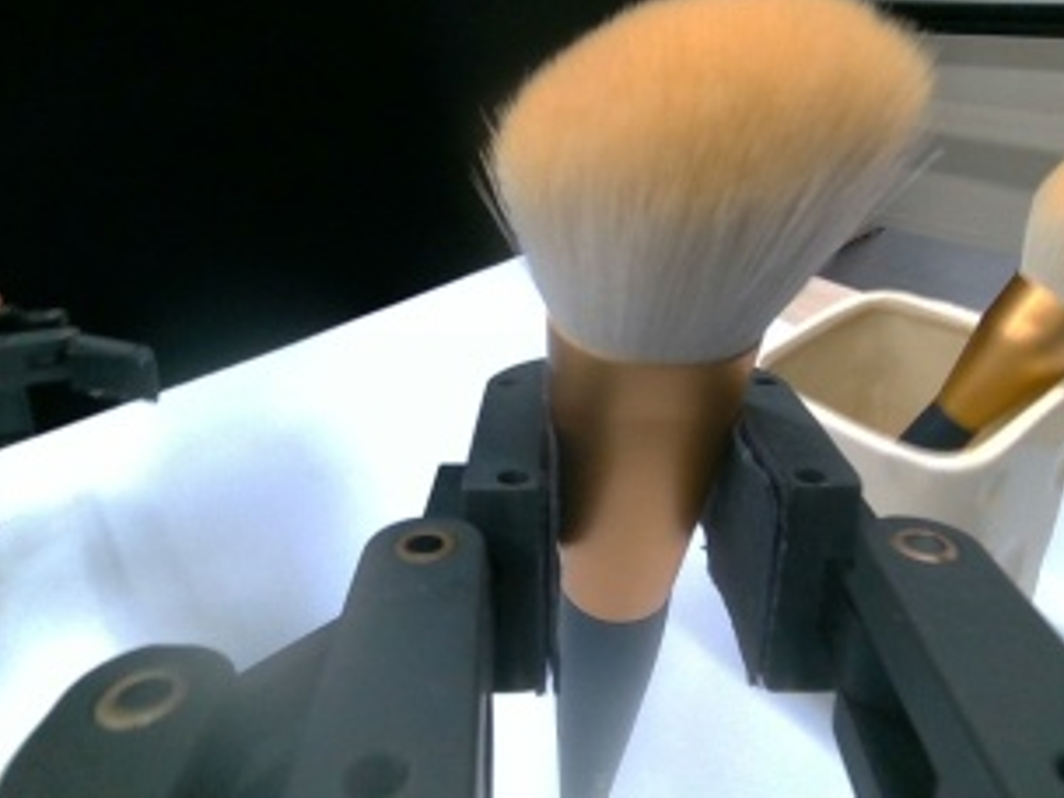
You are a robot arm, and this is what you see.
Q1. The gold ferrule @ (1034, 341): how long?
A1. Around 4.3 centimetres

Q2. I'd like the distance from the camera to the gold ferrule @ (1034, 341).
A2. Around 21.5 centimetres

